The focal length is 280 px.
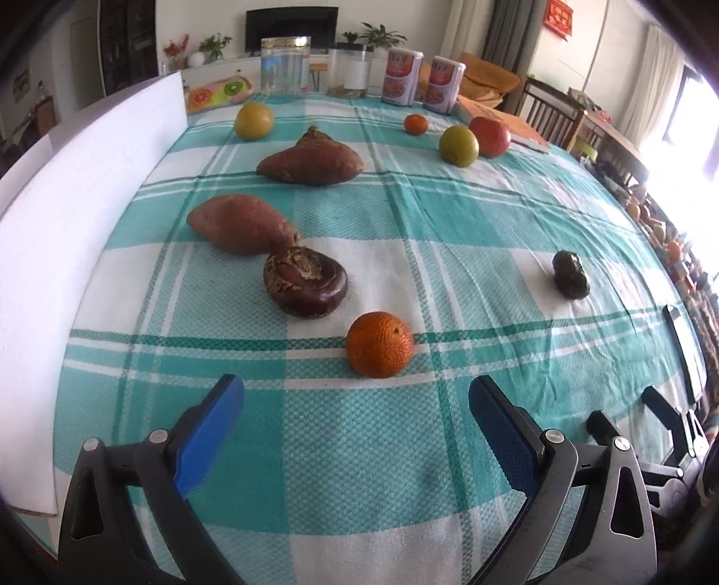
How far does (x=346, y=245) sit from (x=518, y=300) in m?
0.131

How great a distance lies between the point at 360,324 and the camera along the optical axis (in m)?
0.127

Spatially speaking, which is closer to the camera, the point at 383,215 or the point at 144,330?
the point at 144,330

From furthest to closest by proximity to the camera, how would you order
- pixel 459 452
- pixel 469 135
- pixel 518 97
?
pixel 518 97 > pixel 469 135 > pixel 459 452

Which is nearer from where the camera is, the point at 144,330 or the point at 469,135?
the point at 144,330

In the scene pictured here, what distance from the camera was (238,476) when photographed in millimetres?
98

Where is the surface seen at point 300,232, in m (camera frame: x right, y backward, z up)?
(-0.039, -0.191, 0.046)

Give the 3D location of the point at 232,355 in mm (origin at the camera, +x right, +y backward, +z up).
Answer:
(-65, -134, -30)

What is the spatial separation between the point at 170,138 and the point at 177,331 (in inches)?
11.25

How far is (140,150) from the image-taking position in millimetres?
188

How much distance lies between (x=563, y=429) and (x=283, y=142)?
14.67 inches

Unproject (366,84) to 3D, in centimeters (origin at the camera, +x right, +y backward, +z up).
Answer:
(2.0, -41.6, 40.8)

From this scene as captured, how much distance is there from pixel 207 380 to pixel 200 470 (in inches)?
2.68

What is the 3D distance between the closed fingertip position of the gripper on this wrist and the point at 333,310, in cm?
3.4

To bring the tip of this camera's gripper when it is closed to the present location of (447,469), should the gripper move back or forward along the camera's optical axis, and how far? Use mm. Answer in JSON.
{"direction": "back", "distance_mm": 21}

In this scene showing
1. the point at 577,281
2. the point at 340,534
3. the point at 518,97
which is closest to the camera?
the point at 340,534

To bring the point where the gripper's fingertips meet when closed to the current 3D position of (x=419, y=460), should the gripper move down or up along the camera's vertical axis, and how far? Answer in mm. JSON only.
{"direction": "down", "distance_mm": 42}

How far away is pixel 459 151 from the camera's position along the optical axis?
0.275m

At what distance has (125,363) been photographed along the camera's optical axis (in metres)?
0.117

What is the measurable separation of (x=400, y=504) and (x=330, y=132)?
36.8cm

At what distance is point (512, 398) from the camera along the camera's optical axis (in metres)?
0.134

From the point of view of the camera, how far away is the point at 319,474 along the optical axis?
10.4 centimetres

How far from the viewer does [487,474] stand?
108 mm

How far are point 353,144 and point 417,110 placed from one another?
0.841 ft

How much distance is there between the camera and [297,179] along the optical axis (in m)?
0.216

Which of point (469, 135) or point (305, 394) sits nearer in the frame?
point (305, 394)

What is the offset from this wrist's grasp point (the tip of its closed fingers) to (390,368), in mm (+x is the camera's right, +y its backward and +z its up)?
(16, 8, 3)
